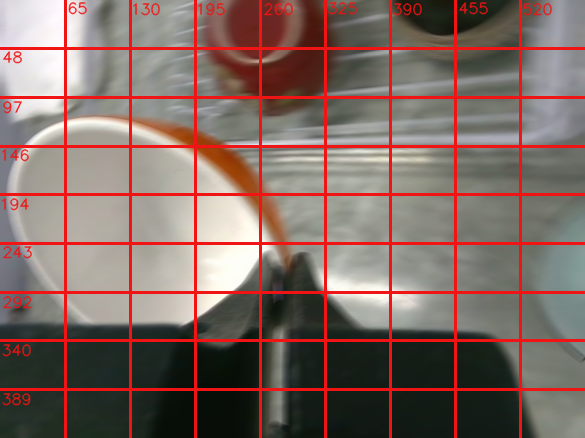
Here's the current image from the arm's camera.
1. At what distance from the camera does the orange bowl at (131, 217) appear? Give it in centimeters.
17.7
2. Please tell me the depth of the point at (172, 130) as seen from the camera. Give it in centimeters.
11.9
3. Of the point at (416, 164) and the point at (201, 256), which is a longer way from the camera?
point at (416, 164)
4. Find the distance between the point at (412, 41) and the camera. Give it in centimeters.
27.0
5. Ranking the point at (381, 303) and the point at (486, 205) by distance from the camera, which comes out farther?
point at (381, 303)
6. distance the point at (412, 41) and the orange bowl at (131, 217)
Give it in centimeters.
23.1
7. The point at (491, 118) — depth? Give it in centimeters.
28.4
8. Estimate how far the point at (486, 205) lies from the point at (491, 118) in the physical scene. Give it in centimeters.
6.9
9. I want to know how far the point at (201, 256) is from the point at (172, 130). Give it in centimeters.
8.1
